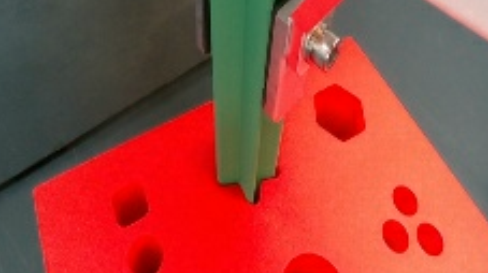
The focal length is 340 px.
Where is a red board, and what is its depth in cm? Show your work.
Position in the image: (151, 261)
Edge pixels: (39, 223), (486, 223)
Span in the image = 486 - 39 = 447 px
Actual span ≈ 25.7 cm
Depth = focal length · actual span / span in the image = 340 · 25.7 / 447 = 19.5 cm
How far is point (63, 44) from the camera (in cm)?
24.6
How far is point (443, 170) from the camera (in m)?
0.212
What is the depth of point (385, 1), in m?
0.361
